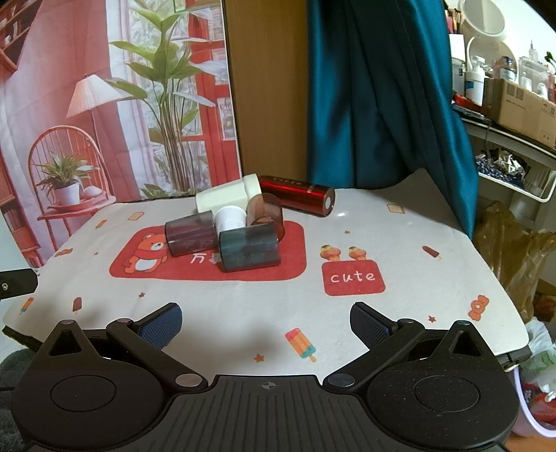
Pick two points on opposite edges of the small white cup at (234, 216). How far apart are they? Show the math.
Real size ≈ 6.0 cm
Endpoints: (214, 223), (246, 212)
Apparent size = √((246 - 214)² + (223 - 212)²) = 34 px
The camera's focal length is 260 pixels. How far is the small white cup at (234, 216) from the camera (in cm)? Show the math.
Distance = focal length × real size / apparent size = 260 × 6.0 / 34 = 45.9 cm
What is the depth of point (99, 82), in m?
0.589
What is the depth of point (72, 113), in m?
0.621
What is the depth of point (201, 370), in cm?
27.0
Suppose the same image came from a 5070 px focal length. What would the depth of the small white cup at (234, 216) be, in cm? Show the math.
Distance = focal length × real size / apparent size = 5070 × 6.0 / 34 = 894.7 cm
